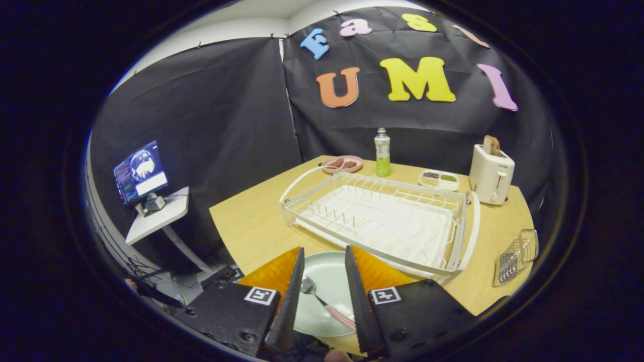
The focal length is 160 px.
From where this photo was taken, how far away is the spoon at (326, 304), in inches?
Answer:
7.1 in or so.
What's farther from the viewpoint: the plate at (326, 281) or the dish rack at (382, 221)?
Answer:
The dish rack is farther.
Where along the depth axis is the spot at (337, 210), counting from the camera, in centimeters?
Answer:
44.4 cm or so.
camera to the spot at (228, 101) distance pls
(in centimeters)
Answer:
The depth is 68.8 cm.
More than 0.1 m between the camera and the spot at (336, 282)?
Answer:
yes
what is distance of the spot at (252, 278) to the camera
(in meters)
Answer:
Estimated at 0.078 m.
